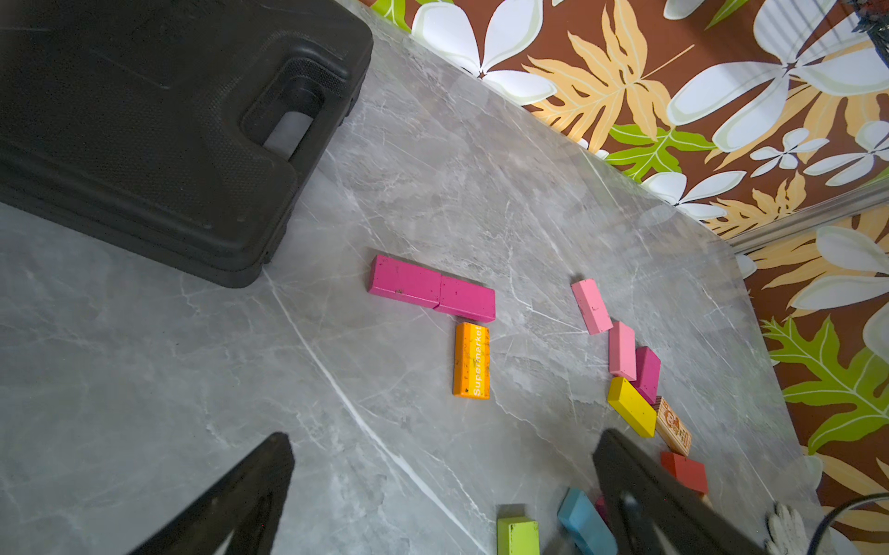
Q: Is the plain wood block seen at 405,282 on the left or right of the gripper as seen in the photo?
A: Easy: left.
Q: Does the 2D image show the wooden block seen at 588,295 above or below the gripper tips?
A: In the 2D image, the wooden block seen at 588,295 is above the gripper tips.
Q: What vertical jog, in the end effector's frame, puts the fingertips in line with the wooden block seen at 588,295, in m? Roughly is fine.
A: Shift 0.10 m down.
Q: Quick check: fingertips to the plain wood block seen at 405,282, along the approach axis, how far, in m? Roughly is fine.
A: The plain wood block seen at 405,282: 0.17 m.
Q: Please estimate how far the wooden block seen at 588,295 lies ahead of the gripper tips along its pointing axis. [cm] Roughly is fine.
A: That'd be 26 cm.
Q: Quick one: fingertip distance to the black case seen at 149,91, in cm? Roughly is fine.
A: Estimated at 22 cm.
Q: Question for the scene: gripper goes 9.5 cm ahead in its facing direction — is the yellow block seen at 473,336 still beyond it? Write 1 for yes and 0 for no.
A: 1
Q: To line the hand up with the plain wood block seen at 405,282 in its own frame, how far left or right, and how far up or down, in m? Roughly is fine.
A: Go 0.03 m left and 0.04 m down.
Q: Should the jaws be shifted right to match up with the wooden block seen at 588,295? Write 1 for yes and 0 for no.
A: 1
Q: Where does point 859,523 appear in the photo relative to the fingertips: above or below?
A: Point 859,523 appears below the fingertips in the photo.
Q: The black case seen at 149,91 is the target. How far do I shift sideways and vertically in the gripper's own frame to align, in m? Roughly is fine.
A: Go 0.16 m left and 0.09 m up.
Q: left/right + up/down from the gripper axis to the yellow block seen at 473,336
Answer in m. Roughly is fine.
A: Go 0.03 m right and 0.08 m down.
